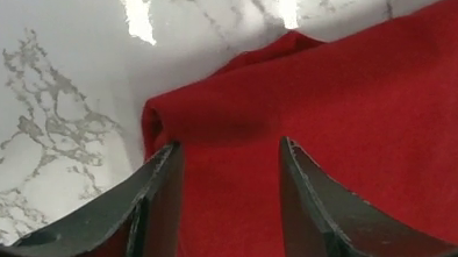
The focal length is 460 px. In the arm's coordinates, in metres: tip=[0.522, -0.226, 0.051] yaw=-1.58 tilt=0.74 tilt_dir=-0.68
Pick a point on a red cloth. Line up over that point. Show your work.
Red cloth: pixel (429, 109)
Spot straight below the gripper: (206, 131)
Error right in the picture ≈ 0.108 m
Error up in the picture ≈ -0.010 m, ignoring height (the point only appears above the landing spot because of the viewpoint)
Picture right, in the arm's axes = (cos(yaw), sin(yaw)) = (cos(-1.58), sin(-1.58)) = (-0.009, -1.000)
Picture up, in the arm's axes = (-sin(yaw), cos(yaw)) = (1.000, -0.009)
Move = error right * picture right + error up * picture up = 0.108 * (-0.009, -1.000) + (-0.010) * (1.000, -0.009) = (-0.011, -0.108) m
Goal = tip + move = (0.522, -0.226) + (-0.011, -0.108) = (0.511, -0.334) m
Length of the move = sqrt((-0.011)^2 + (-0.108)^2) = 0.109 m
Lined up before the move (within 0.02 m)? 0.109 >= 0.02, so no
